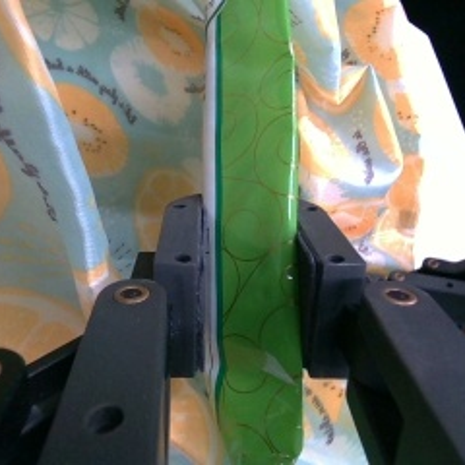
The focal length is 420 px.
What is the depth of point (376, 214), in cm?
22.4
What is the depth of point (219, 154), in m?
0.096
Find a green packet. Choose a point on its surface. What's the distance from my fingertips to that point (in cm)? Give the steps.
Where the fingertips would meet: pixel (250, 240), depth ~ 11.2 cm
Green packet: pixel (250, 142), depth ~ 9.6 cm
Forward = object depth - fingertip depth = 9.6 - 11.2 = -1.6 cm
Right of the fingertips ~ -0.1 cm
Down from the fingertips ~ -2.3 cm
Distance = sqrt(forward**2 + right**2 + down**2) = sqrt((-1.6)**2 + (-0.1)**2 + (-2.3)**2) = 2.8 cm
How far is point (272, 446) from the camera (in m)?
0.092
